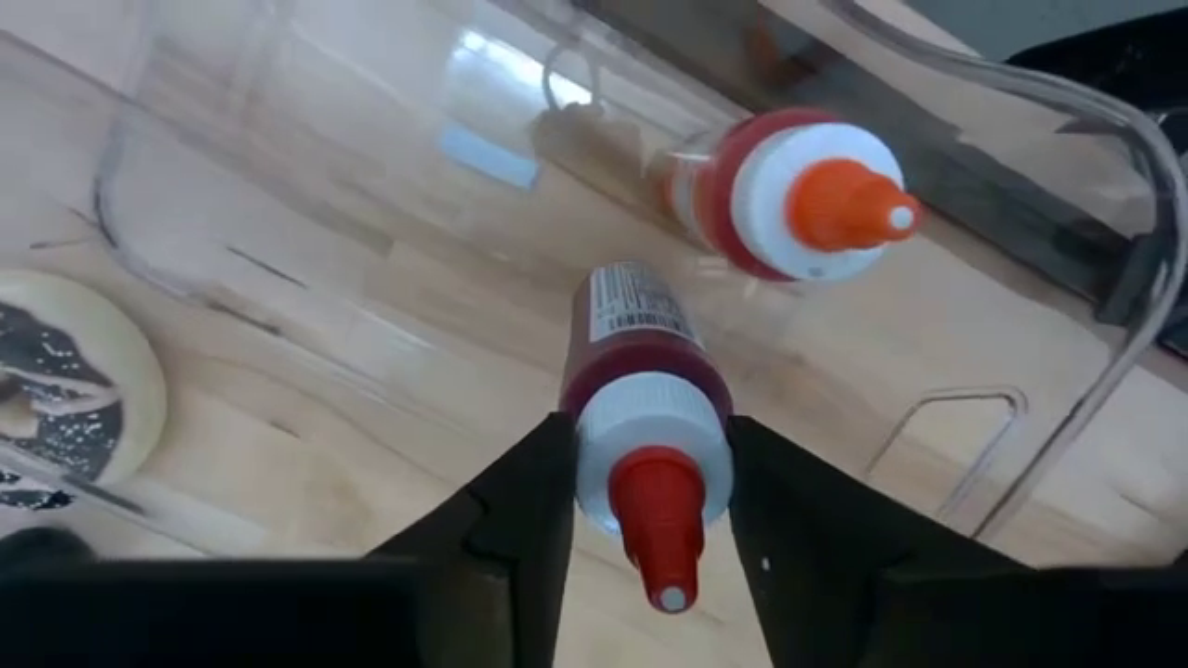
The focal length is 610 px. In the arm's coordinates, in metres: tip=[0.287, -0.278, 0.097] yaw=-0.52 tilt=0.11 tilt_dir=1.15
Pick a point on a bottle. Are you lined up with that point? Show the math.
Bottle: pixel (645, 396)
Spot straight below the gripper: (653, 439)
Gap right in the image ~ -0.003 m
Gap up in the image ~ 0.011 m
Image right, in the arm's axes = (cos(yaw), sin(yaw)) = (cos(-0.52), sin(-0.52)) = (0.868, -0.497)
Image up, in the arm's axes = (-sin(yaw), cos(yaw)) = (0.497, 0.868)
Move = gap right * image right + gap up * image up = -0.003 * (0.868, -0.497) + 0.011 * (0.497, 0.868) = (0.003, 0.011) m
Target = tip + move = (0.287, -0.278) + (0.003, 0.011) = (0.290, -0.267) m
Distance to move = sqrt(0.003**2 + 0.011**2) = 0.011 m
Lined up (within 0.02 m)? 0.011 < 0.02, so yes
